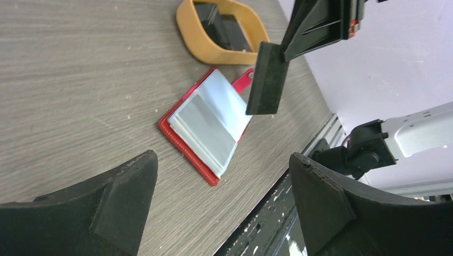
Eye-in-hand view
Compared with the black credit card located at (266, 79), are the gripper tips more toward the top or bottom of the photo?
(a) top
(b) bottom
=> (b) bottom
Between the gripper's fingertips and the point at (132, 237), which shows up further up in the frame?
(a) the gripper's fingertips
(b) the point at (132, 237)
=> (a) the gripper's fingertips
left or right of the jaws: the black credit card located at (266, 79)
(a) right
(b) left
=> (a) right
